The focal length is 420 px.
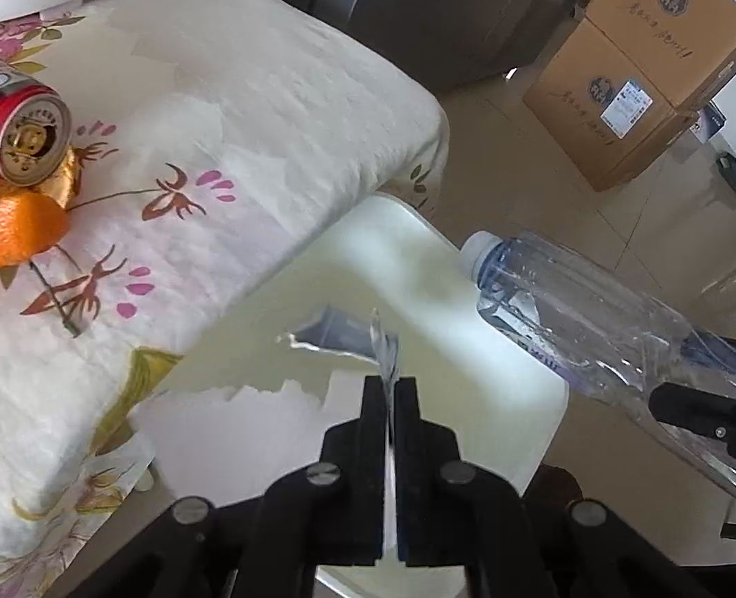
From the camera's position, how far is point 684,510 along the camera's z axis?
59.3 cm

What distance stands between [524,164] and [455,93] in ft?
0.75

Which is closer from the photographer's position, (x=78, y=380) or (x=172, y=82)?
(x=78, y=380)

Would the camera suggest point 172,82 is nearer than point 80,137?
No

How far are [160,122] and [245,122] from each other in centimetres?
5.2

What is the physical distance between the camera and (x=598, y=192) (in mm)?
912

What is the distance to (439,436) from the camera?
0.10 metres

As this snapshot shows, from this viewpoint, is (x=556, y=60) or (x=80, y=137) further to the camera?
(x=556, y=60)

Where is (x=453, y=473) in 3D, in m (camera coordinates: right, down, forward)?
(0.017, 0.035, 0.079)

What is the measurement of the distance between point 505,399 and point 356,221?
0.19m

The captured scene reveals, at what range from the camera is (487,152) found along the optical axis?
80.2 cm

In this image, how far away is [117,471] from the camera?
0.24 meters

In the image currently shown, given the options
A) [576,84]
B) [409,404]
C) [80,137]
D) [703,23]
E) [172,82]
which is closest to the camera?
[409,404]

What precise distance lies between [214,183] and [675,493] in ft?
2.98

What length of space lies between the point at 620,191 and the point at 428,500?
115.8cm

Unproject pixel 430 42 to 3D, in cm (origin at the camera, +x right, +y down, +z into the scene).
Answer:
(9.4, -40.5, 57.6)

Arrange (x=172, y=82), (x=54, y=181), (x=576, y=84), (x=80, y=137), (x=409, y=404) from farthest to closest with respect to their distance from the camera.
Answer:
(x=576, y=84) → (x=172, y=82) → (x=80, y=137) → (x=54, y=181) → (x=409, y=404)

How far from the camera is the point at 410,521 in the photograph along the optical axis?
0.07m

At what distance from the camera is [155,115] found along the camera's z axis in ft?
0.69

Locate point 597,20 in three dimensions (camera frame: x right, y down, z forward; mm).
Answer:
(517, -635, 705)

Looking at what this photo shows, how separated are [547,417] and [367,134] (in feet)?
0.75

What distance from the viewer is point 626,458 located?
60.2 cm

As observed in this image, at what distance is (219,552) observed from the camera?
66mm
